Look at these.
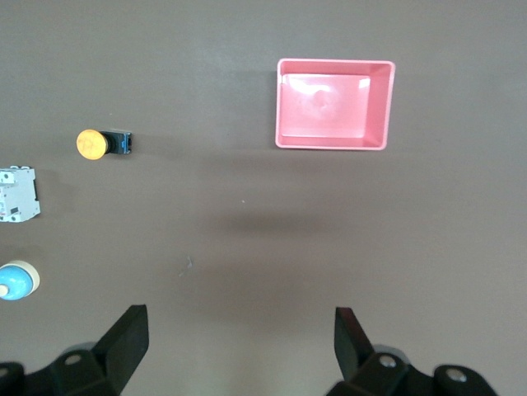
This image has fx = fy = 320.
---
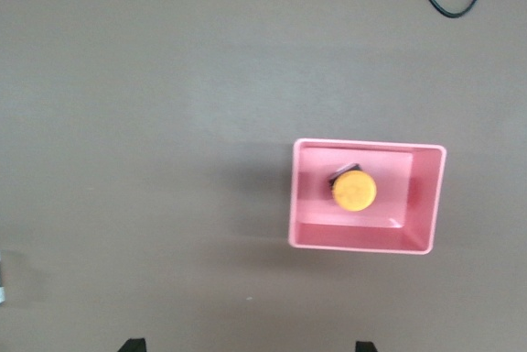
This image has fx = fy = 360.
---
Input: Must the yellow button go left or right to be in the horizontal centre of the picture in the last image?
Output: left
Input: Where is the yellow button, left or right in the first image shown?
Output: left
